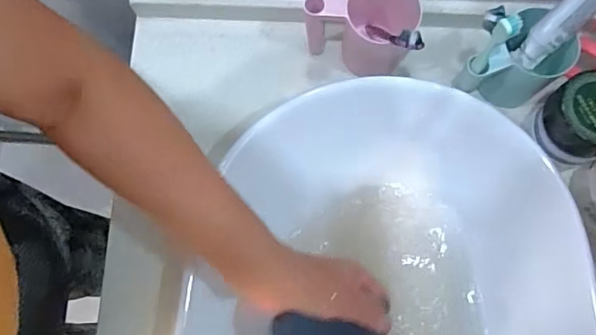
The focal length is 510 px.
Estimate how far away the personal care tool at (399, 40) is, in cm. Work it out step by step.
Edges: (367, 34), (423, 41)
Real size parallel to the image plane ≈ 5.6 cm
Size in pixels = sqrt((423 - 367)^2 + (41 - 34)^2) = 56 px
Depth = focal length * real size / size in pixels = 510 * 5.6 / 56 = 51.0 cm
